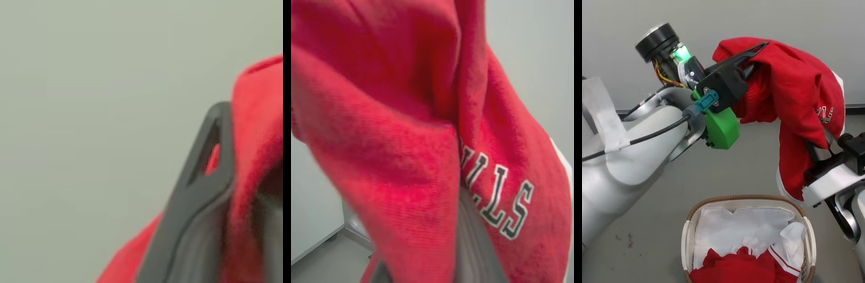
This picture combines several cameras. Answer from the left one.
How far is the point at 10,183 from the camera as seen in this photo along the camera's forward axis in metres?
0.503

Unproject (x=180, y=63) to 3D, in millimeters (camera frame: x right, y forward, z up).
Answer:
(50, 570, 99)

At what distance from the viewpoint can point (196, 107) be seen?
578 mm

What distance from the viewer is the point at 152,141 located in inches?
22.10

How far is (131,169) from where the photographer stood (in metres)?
0.555

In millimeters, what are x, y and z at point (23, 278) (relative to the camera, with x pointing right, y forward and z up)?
(-118, 517, -141)

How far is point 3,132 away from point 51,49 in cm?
10.0

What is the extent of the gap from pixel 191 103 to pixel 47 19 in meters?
0.199

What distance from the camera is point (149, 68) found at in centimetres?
55.4

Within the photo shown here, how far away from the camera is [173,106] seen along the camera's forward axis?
57.1cm

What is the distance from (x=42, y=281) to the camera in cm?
52.5

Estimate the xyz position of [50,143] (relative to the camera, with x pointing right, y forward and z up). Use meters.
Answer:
(-0.094, 0.515, -0.001)

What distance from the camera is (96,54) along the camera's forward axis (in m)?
0.528

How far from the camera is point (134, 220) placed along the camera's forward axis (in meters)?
0.557

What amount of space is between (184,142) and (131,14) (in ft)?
0.557
